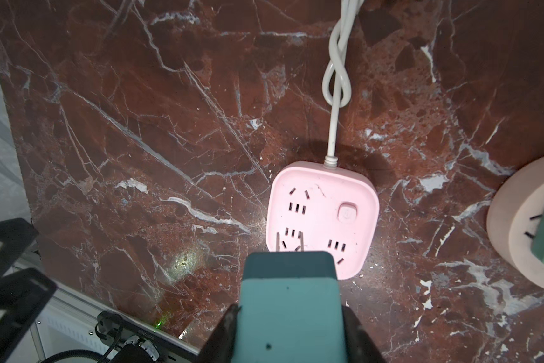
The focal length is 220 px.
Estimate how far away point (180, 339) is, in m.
0.35
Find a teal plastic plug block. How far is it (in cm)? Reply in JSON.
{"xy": [288, 290], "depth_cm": 8.4}
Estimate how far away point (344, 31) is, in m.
0.16
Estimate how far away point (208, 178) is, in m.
0.25
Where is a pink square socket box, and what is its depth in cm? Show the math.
Location: (323, 211)
Edges: (268, 201), (373, 234)
Span in the image = √((373 - 268)² + (234 - 201)²) = 110 px
True span ≈ 9.8 cm
Depth = focal length × true span / span in the image = 220 × 9.8 / 110 = 19.6 cm
